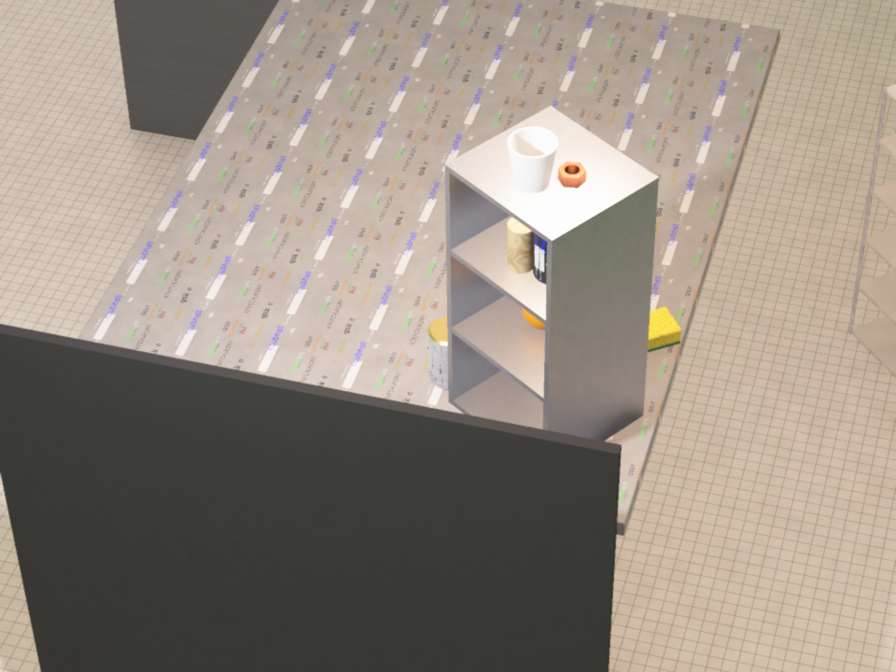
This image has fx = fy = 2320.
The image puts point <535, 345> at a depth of 3.8 m.
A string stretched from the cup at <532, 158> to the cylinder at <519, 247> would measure 0.2 m.
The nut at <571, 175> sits 3.5 m from the camera.
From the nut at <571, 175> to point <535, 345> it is 0.4 m.
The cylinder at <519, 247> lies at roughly 3.6 m from the camera.
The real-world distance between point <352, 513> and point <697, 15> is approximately 2.7 m.
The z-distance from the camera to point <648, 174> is 3.5 m.
